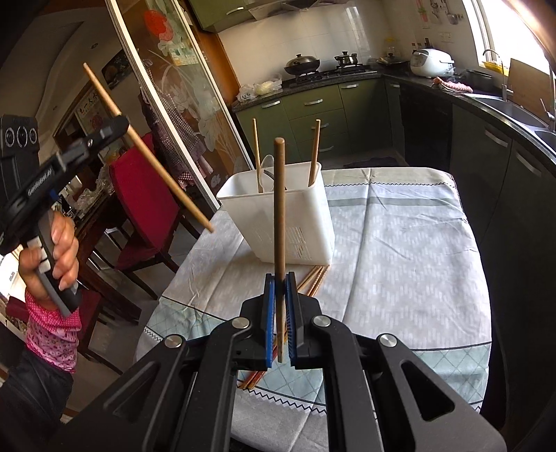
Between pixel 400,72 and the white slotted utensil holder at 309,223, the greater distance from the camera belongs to pixel 400,72.
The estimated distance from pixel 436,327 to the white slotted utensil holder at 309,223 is 0.229 m.
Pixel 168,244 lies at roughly 1.193 m from the camera.
